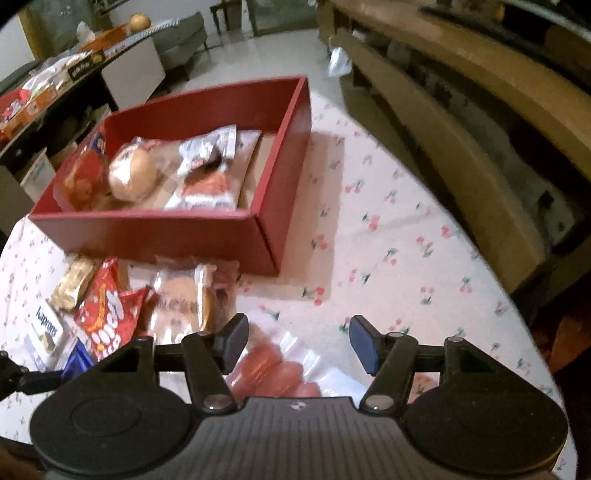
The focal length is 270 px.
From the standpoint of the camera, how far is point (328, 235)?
212 millimetres

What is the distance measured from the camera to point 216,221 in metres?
0.146

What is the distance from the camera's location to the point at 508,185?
0.534 feet

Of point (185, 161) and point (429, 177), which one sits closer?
point (185, 161)

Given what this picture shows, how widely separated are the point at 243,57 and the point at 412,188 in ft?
5.811

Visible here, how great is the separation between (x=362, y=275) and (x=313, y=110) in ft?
0.790

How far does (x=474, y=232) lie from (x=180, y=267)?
24.1 centimetres

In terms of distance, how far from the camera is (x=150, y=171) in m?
0.260

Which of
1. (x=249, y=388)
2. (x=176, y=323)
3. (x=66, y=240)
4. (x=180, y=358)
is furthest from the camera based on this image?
(x=66, y=240)

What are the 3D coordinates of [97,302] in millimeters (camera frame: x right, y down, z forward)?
(-167, 38, 183)

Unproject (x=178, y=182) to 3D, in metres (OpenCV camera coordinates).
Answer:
(-0.129, -0.081, 0.270)

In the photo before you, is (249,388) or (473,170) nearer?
(249,388)

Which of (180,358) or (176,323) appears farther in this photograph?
(176,323)

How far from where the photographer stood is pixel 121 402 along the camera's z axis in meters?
0.047

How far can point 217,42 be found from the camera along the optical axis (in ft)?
6.384

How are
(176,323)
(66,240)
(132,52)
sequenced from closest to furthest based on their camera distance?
(176,323) < (66,240) < (132,52)

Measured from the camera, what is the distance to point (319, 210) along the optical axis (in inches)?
8.94

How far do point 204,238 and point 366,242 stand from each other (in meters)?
0.117

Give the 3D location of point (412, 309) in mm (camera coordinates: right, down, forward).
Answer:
(77, 35, 173)

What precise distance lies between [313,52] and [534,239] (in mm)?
1669

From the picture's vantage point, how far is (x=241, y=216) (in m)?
0.141

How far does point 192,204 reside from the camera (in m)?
0.211

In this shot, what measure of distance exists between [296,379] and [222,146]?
0.690 ft
